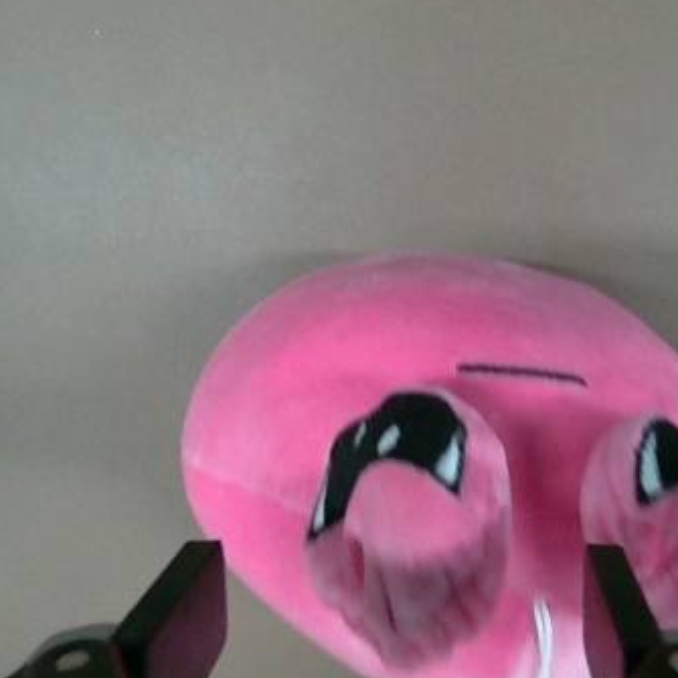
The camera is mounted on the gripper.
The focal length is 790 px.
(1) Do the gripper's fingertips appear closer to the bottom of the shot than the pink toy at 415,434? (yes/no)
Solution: yes
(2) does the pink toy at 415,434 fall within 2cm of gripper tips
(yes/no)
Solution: no
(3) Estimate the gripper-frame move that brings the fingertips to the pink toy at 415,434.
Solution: 0.2cm to the right, 3.3cm up and 1.2cm forward
